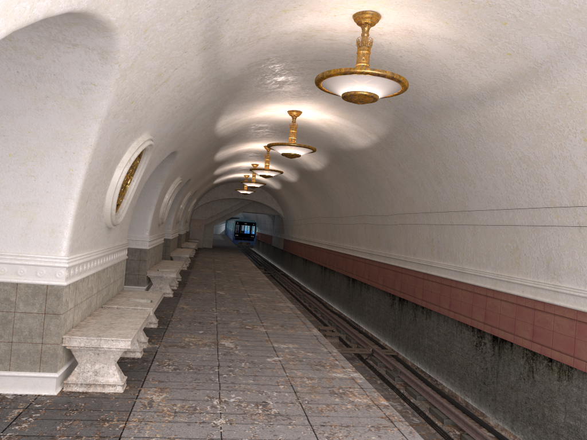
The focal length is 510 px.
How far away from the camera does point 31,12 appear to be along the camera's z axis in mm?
2365

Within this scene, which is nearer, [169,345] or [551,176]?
[551,176]

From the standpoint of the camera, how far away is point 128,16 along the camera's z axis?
131 inches

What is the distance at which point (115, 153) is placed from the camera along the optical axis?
527cm

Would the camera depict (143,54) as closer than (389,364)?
Yes

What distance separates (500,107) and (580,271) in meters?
2.17

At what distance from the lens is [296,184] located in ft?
67.8

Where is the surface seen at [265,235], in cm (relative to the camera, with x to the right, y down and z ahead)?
(-230, 128, 4129)

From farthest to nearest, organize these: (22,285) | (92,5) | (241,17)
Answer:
(241,17), (22,285), (92,5)

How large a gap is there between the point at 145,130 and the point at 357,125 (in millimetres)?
5138

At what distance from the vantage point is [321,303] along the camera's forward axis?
18.3 meters

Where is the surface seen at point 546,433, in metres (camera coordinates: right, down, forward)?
(3.23, 2.74, 6.50)

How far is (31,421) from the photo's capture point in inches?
154

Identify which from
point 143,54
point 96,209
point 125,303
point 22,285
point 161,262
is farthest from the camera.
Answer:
point 161,262

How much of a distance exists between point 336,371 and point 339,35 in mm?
4009

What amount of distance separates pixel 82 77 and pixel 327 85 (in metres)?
2.54

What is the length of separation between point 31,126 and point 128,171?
1.95m

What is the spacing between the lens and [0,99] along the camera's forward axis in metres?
4.06

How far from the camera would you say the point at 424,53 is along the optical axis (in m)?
6.14

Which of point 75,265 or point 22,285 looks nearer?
point 22,285

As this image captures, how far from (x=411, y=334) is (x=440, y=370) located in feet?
4.90

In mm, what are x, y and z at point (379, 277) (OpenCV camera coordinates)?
(2196, 1461, 13025)

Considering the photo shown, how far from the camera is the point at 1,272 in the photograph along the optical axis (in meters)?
4.46
